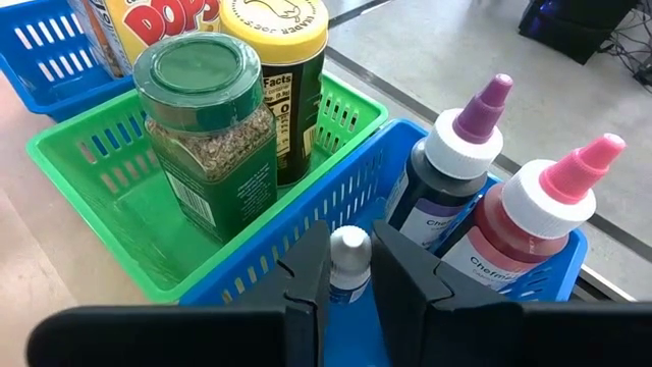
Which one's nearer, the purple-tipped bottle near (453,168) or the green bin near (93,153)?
the purple-tipped bottle
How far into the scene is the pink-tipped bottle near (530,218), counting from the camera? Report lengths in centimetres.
11.9 cm
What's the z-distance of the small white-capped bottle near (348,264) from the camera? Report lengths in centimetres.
10.4 cm
